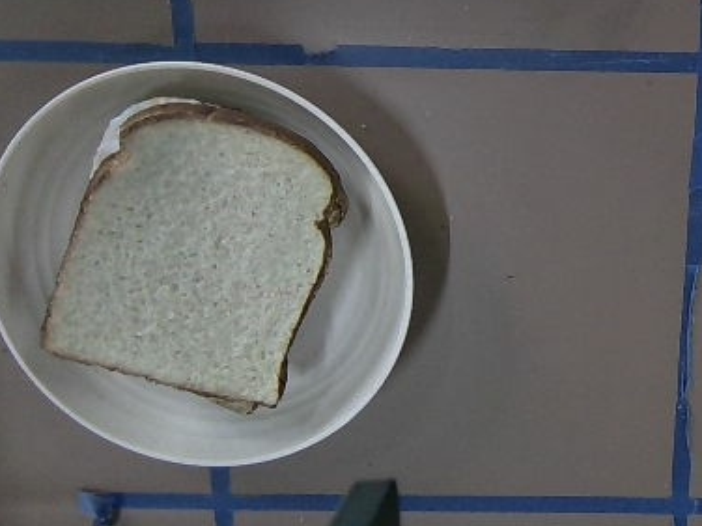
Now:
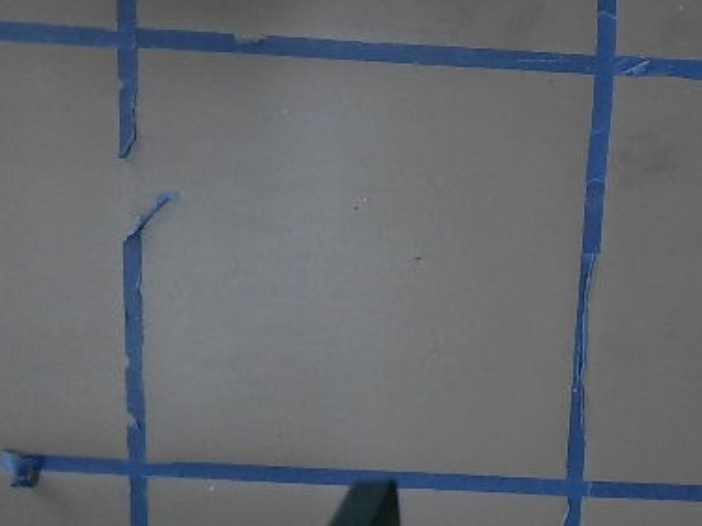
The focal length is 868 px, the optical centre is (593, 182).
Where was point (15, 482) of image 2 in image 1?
[96, 523]
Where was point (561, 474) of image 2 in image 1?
[665, 493]
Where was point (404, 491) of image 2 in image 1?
[502, 515]
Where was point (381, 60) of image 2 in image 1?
[464, 67]
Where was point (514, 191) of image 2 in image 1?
[611, 202]
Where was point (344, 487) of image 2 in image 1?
[439, 514]
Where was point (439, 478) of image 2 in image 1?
[538, 501]
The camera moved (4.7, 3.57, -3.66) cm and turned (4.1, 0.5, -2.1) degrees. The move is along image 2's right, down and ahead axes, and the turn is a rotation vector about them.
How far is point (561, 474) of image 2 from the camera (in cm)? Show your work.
Match in image 1: (665, 493)
Lens distortion: small
Corrected for the turn = (665, 493) rotated by (-4.1, -0.5, 2.1) degrees = (646, 567)
Parallax in y = 567 - 474 = 93 px
Pixels from centre = 567 - 182 = 385 px
Depth = (focal length * move down - pixels from centre * move ahead) / parallax = (868 * 3.57 - 385 * (-3.66)) / 93 = (3098.76 - (-1409.1)) / 93 = 4507.86 / 93 = 48.5 cm
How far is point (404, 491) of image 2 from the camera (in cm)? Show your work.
Match in image 1: (502, 515)
Lens distortion: small
Corrected for the turn = (502, 515) rotated by (-4.1, -0.5, 2.1) degrees = (478, 585)
Parallax in y = 585 - 491 = 94 px
Pixels from centre = 585 - 182 = 403 px
Depth = (focal length * move down - pixels from centre * move ahead) / parallax = (868 * 3.57 - 403 * (-3.66)) / 94 = (3098.76 - (-1474.98)) / 94 = 4573.74 / 94 = 48.7 cm
